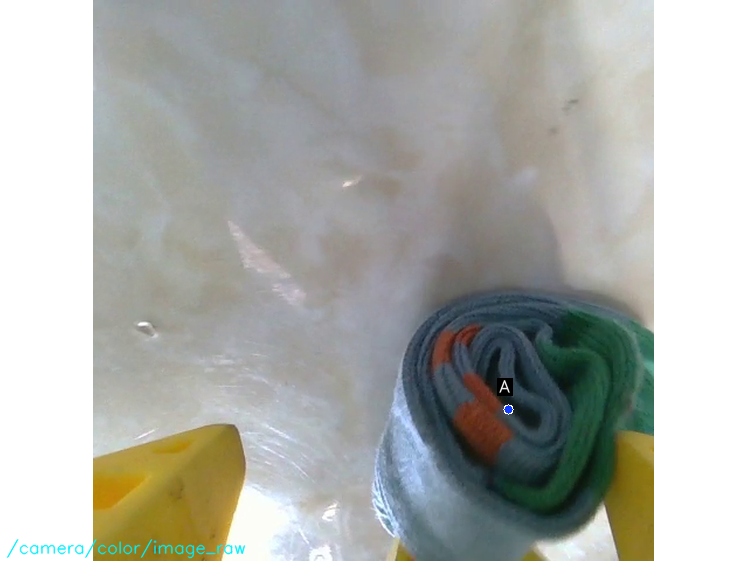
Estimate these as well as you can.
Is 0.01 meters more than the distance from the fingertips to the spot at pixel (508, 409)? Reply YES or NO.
NO
